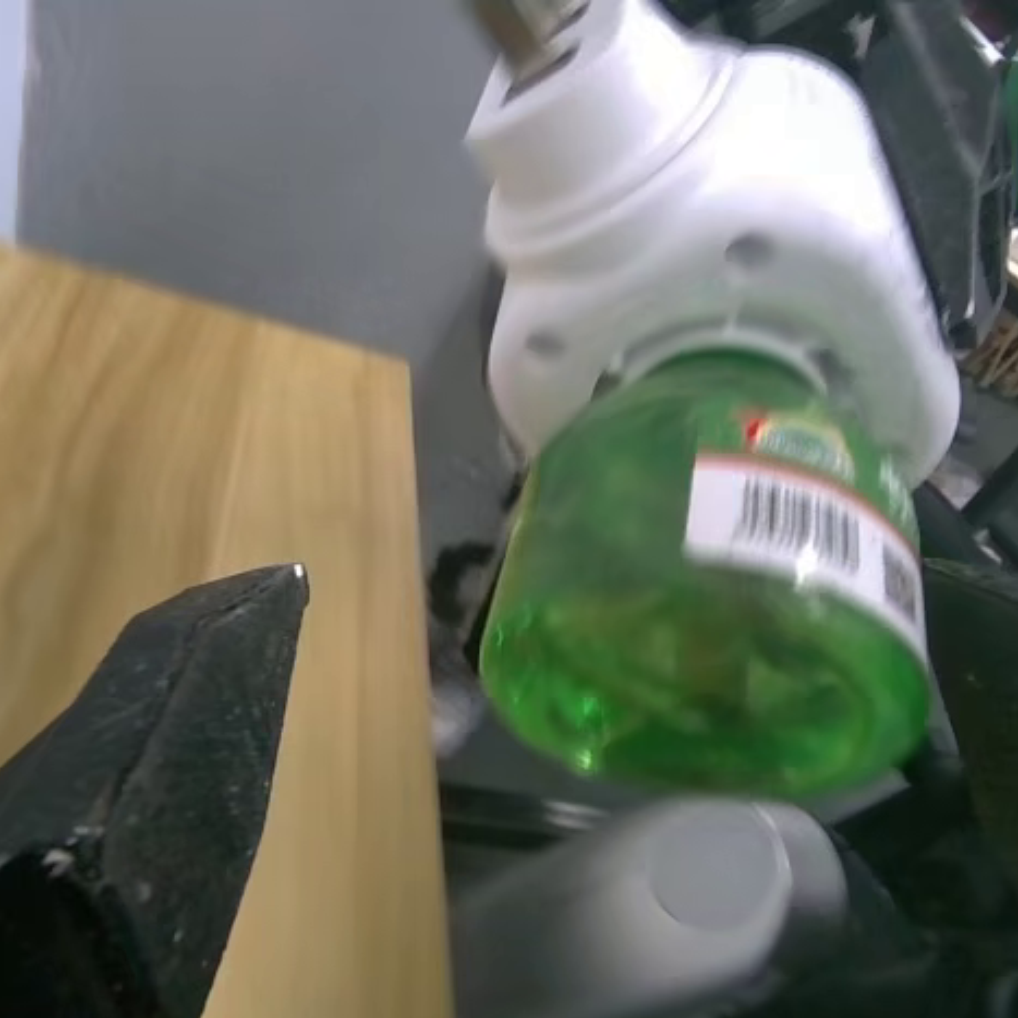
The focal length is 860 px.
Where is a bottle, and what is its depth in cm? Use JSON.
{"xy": [740, 589], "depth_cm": 7.7}
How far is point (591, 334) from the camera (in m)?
0.102
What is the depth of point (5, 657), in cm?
30.5
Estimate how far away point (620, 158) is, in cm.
9.0
